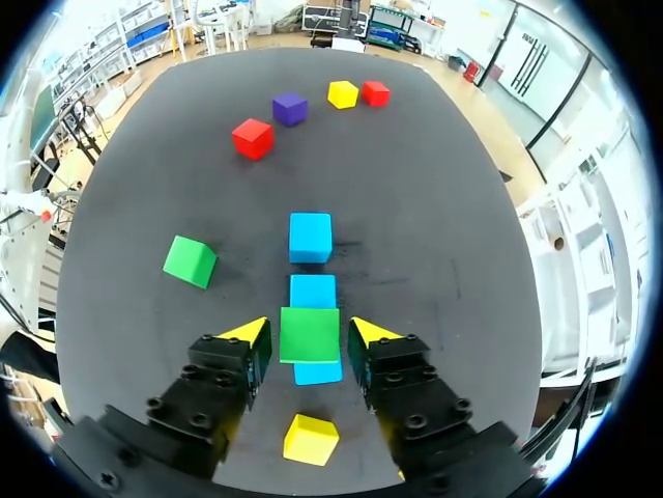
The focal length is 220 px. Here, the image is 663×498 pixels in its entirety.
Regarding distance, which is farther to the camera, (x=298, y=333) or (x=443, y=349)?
(x=443, y=349)

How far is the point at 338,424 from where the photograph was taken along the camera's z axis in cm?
12.9

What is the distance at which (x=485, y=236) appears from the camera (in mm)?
208

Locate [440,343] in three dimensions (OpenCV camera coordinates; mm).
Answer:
(112, 93, 160)

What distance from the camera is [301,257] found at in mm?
165

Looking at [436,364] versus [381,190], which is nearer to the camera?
[436,364]

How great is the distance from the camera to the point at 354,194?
0.21 m

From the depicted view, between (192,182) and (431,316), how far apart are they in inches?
10.61

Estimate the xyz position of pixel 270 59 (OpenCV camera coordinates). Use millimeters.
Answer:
(-95, -372, 325)

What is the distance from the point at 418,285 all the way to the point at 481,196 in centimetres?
17.4

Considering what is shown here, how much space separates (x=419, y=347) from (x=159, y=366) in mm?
197

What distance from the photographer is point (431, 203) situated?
21.5 cm

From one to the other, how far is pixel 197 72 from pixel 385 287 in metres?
0.52

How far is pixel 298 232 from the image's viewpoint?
0.16 meters

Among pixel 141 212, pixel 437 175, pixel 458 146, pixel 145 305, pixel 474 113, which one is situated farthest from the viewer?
pixel 474 113

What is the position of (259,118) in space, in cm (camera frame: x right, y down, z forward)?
(-7.4, -15.7, 24.2)

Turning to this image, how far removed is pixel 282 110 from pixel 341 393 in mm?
290

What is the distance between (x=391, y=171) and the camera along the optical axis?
22.5cm

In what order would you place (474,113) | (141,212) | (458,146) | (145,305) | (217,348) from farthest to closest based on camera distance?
1. (474,113)
2. (458,146)
3. (141,212)
4. (145,305)
5. (217,348)

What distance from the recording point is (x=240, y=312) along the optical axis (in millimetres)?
158

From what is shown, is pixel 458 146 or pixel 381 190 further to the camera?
pixel 458 146

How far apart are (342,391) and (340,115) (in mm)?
307

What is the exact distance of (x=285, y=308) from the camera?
10.4 centimetres
